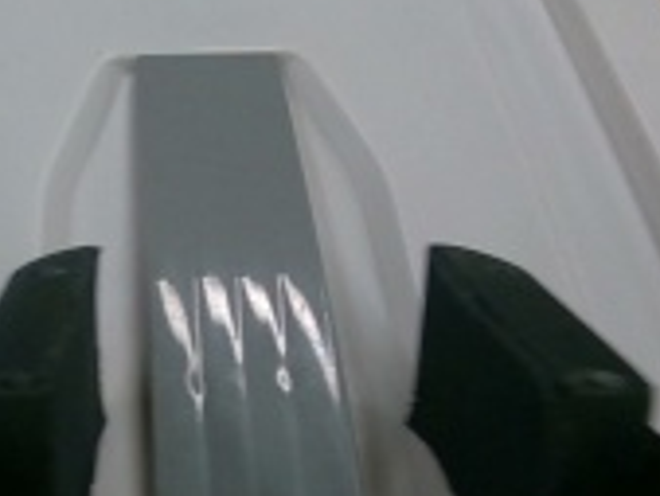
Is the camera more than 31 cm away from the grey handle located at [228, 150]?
no
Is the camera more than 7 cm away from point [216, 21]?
yes
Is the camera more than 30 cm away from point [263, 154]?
no
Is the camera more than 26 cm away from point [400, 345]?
no
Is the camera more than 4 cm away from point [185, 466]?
yes
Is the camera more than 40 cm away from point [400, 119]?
no
